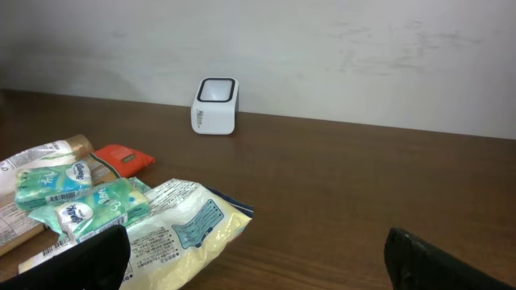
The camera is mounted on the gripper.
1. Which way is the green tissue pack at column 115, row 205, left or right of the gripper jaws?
left
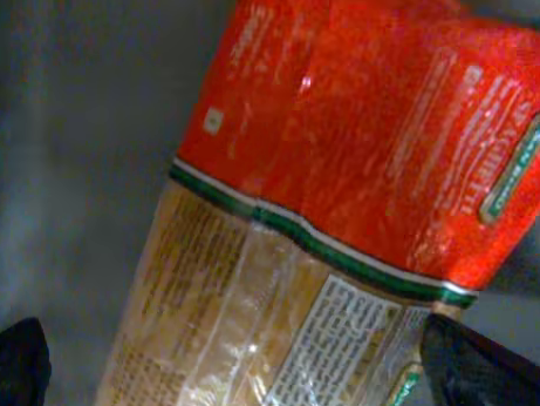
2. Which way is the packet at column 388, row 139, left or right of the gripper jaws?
right
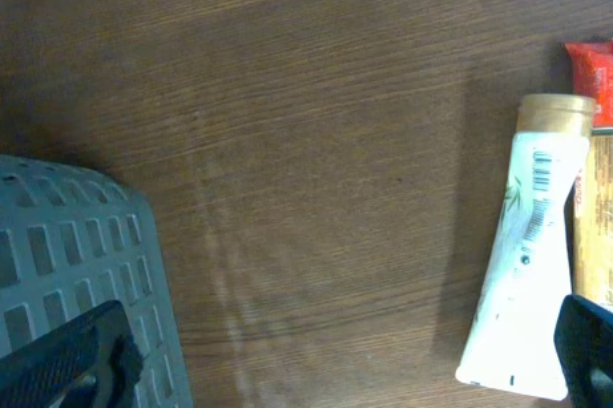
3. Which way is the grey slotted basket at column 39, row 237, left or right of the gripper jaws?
left
